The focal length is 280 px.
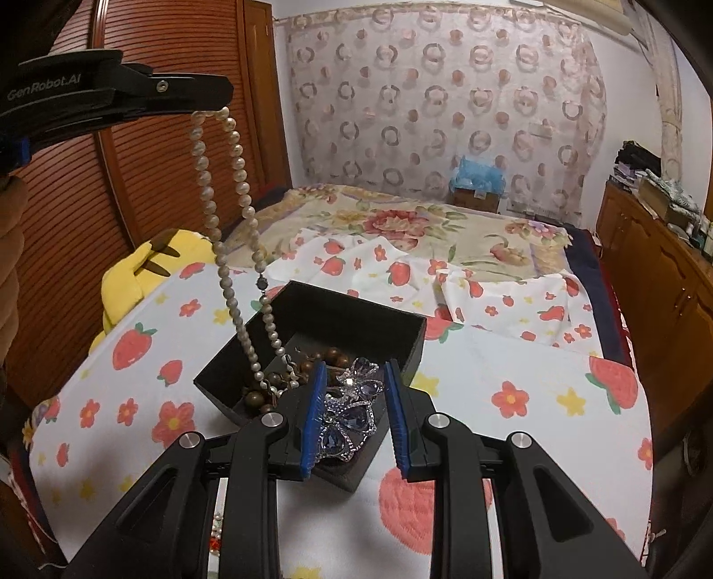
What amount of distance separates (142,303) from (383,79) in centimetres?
194.8

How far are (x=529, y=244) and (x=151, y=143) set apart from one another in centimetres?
143.3

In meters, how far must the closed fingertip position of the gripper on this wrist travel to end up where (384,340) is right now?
0.096

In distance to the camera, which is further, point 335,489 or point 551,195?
point 551,195

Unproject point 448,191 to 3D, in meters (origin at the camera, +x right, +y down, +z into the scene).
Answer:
(0.683, -0.792, 1.810)

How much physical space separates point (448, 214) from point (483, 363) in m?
1.026

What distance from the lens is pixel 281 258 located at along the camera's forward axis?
786 mm

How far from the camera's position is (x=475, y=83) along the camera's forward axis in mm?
1233

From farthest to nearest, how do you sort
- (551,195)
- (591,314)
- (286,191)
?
(551,195), (286,191), (591,314)

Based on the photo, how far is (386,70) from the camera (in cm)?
137.7

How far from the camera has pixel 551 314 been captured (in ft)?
1.834

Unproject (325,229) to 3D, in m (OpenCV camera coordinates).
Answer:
(-0.117, -0.284, 1.067)

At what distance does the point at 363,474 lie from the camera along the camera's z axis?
0.160 m

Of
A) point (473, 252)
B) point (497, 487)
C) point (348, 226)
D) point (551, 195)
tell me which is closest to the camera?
point (497, 487)

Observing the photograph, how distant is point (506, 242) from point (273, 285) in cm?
92.9

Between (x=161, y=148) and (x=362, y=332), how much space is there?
38.09 inches

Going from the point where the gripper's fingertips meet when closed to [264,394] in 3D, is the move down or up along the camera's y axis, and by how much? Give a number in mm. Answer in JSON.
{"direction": "down", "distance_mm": 39}

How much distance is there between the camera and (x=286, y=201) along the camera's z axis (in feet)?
3.899

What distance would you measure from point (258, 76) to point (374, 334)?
4.537 feet

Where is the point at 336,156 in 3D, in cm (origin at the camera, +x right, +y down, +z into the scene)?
(-15.0, -113.4, 195.3)

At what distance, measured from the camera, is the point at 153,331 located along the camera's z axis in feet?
0.960

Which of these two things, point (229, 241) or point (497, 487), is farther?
point (229, 241)

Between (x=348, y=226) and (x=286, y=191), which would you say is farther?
(x=286, y=191)

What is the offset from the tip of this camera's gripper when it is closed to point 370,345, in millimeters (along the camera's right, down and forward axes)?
(12, 3, 105)

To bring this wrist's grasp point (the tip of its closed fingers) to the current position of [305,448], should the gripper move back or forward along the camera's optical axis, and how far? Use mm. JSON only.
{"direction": "back", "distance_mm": 59}

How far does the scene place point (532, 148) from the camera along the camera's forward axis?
133.0 cm

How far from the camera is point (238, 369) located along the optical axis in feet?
0.674
